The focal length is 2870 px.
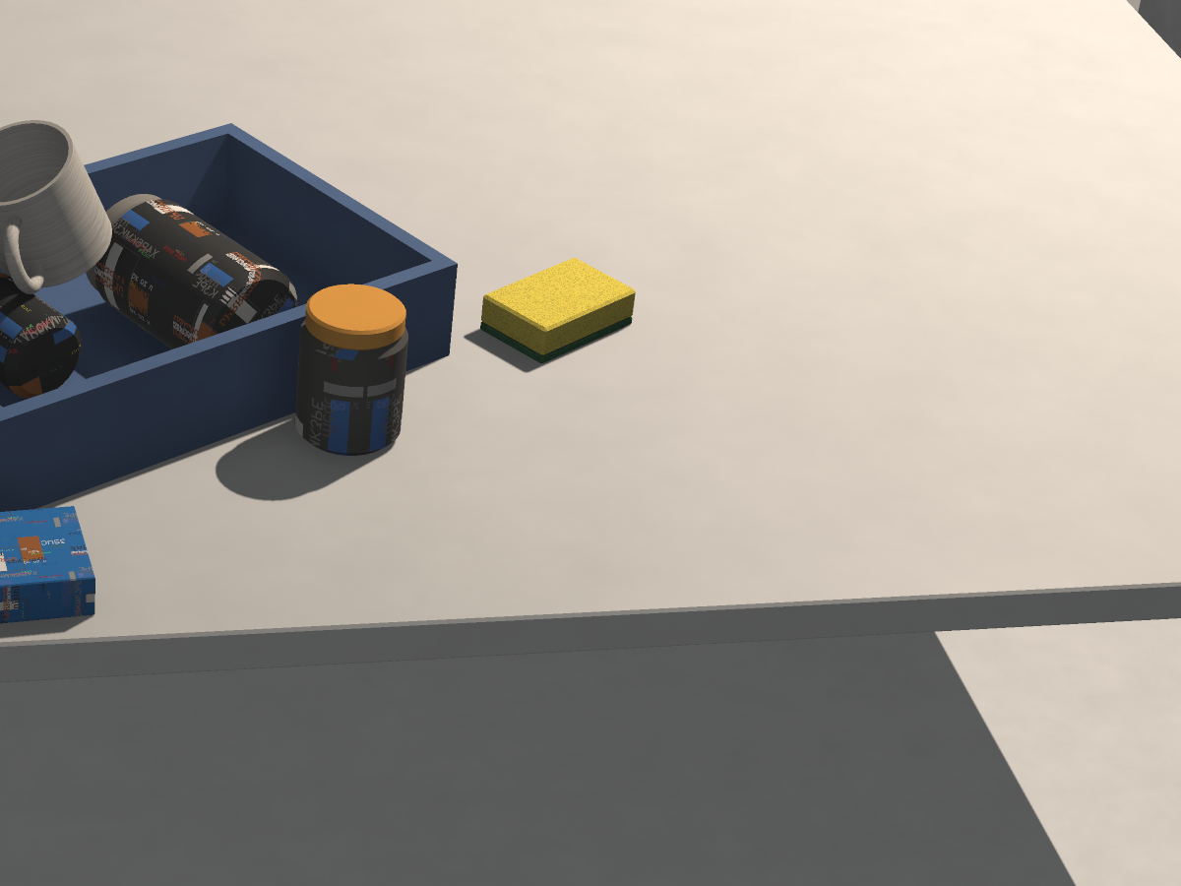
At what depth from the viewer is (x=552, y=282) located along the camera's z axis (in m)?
2.105

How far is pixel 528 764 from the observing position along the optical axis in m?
2.902

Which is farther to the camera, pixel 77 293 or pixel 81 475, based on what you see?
pixel 77 293

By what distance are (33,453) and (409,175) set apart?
0.564 m

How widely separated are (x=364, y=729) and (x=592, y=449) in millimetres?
1021

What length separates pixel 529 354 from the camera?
2064mm

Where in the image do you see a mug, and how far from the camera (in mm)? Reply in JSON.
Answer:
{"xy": [50, 217], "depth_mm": 1928}

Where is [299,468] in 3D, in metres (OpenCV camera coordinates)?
(-0.193, 0.017, 1.911)

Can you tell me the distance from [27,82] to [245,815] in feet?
2.605

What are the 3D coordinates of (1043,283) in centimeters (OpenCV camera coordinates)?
(35.5, -12.5, 224.9)

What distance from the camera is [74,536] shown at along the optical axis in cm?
176.7

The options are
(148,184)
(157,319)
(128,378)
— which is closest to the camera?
(128,378)

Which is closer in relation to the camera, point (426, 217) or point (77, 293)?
point (77, 293)

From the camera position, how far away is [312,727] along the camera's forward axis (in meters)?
2.915

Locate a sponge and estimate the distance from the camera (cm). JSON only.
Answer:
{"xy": [557, 310], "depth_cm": 206.9}

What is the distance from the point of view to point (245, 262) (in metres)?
1.957

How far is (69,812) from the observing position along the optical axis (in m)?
2.764

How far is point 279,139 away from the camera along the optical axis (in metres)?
2.322

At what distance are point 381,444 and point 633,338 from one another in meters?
0.259
